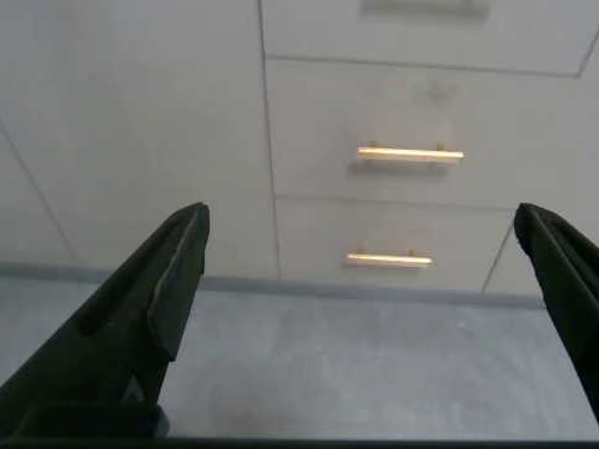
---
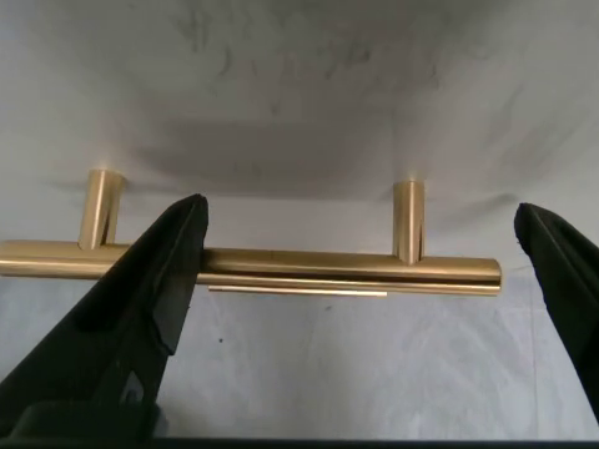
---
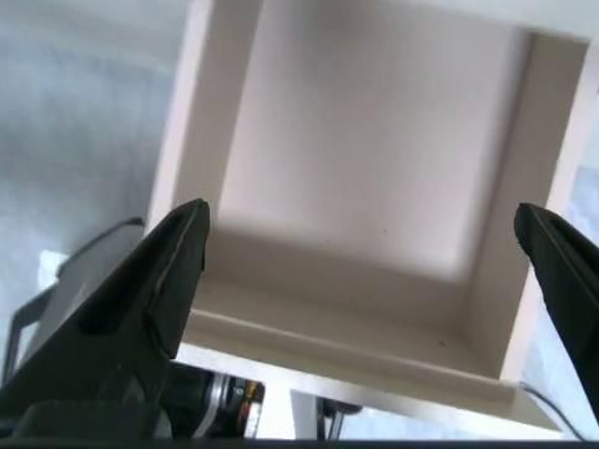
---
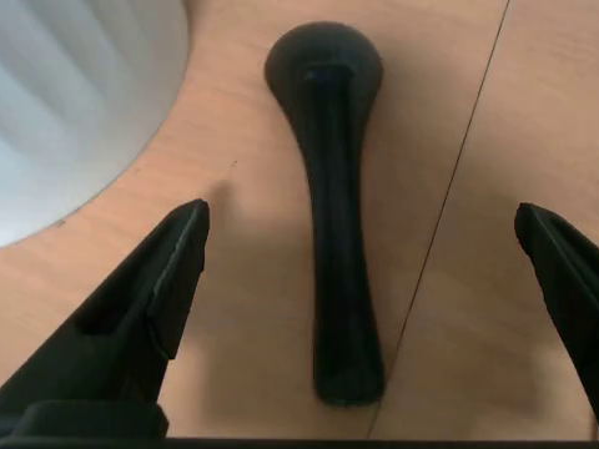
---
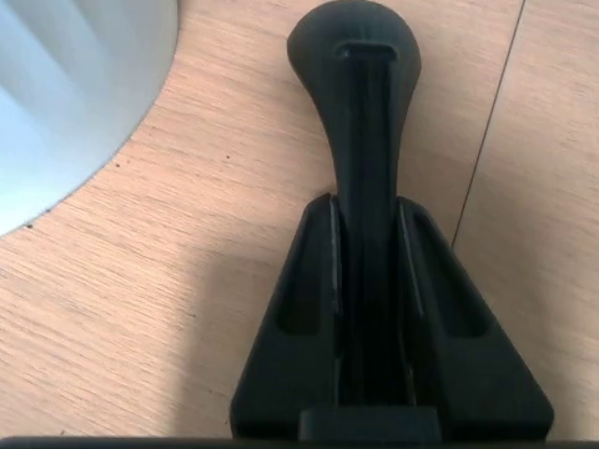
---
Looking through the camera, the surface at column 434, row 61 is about sixteen centimetres away.
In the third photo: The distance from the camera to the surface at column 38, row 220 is ninety-three centimetres.
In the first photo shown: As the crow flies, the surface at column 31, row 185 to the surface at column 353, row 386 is sixty-five centimetres.
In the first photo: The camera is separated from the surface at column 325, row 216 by seventy centimetres.
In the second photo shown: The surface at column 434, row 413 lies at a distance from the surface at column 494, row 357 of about ten centimetres.
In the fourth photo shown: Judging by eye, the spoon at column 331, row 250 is thirteen centimetres from the camera.
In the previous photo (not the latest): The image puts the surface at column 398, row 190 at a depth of sixteen centimetres.
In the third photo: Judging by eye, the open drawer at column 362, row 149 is forty-eight centimetres from the camera.
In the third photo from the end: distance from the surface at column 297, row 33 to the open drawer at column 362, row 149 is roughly fifteen centimetres
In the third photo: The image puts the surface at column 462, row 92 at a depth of forty-five centimetres.
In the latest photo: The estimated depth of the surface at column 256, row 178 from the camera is fifteen centimetres.
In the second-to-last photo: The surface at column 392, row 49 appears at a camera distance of eighteen centimetres.
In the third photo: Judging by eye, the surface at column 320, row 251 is fifty centimetres from the camera.
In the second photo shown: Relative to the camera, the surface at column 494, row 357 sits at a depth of forty-nine centimetres.
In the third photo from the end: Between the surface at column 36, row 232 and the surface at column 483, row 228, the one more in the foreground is the surface at column 483, row 228.
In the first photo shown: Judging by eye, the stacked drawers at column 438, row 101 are fifty-three centimetres from the camera.
